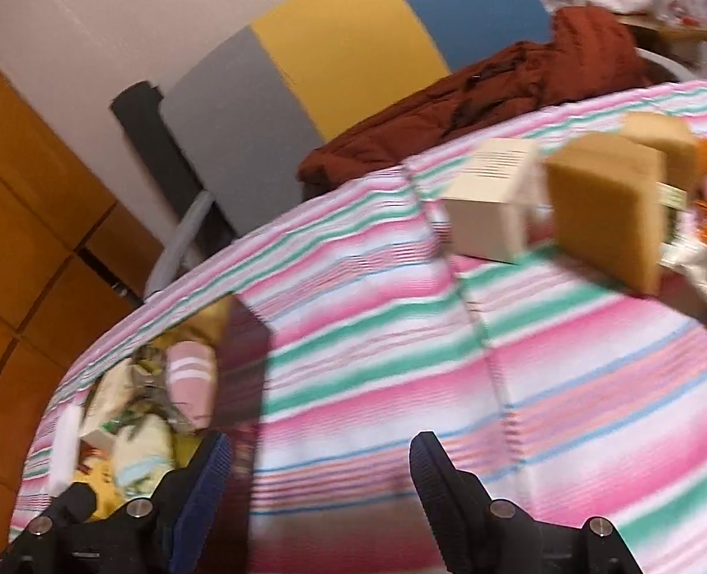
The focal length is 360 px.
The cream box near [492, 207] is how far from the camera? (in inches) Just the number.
8.0
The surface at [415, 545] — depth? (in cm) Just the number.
13.4
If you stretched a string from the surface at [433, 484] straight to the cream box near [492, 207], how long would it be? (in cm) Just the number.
16.9
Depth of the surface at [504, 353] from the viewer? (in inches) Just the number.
7.3
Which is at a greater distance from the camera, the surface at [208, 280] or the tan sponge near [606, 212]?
surface at [208, 280]
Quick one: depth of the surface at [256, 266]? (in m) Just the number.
0.407
